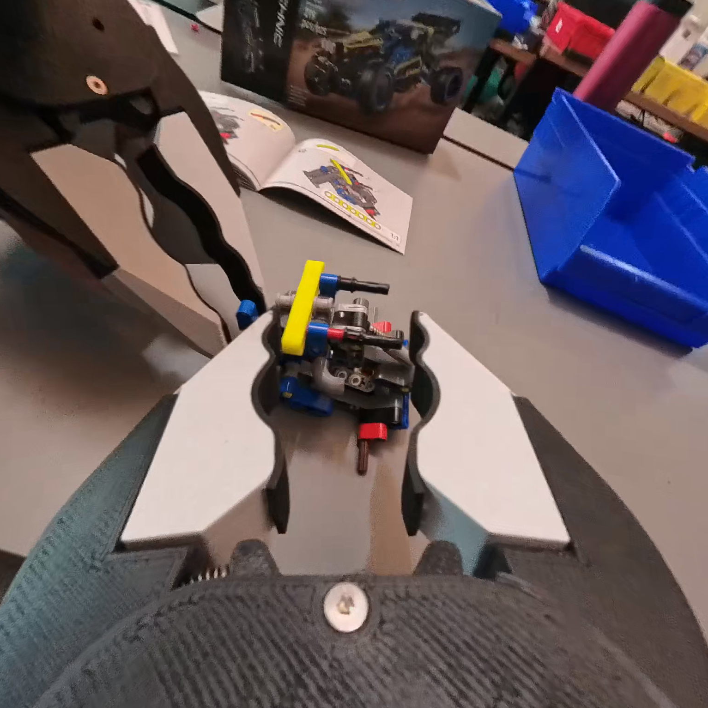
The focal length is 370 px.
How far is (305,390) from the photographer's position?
7.01 inches

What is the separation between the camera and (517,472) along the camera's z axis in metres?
0.073

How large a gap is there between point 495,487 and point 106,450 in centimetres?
15.6

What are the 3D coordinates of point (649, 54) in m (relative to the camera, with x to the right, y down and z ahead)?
(0.368, -0.376, 0.465)

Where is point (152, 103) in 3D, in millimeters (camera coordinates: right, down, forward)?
(-83, -104, 149)

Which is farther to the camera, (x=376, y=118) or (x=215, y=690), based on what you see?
(x=376, y=118)

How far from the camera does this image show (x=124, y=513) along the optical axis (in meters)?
0.065

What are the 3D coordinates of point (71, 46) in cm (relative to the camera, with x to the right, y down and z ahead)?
(-9.5, -10.4, 12.1)

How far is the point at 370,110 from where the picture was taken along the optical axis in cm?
41.8

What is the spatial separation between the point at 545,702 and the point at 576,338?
0.341m

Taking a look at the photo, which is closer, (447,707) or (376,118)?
(447,707)

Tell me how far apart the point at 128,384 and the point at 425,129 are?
1.420 ft

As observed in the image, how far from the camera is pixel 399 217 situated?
347mm

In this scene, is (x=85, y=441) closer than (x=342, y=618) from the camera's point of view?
No

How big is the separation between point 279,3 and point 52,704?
1.559 feet

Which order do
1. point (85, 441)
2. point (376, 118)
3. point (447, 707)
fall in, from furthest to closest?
1. point (376, 118)
2. point (85, 441)
3. point (447, 707)

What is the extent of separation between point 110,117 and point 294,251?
13.9 cm

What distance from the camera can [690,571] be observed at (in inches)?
8.76

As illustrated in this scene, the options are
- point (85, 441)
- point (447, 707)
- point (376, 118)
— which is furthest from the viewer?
point (376, 118)

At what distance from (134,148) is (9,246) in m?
0.101

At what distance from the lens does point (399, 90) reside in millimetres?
403

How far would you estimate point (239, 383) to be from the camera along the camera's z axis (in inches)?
3.71

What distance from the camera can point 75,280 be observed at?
0.641 ft
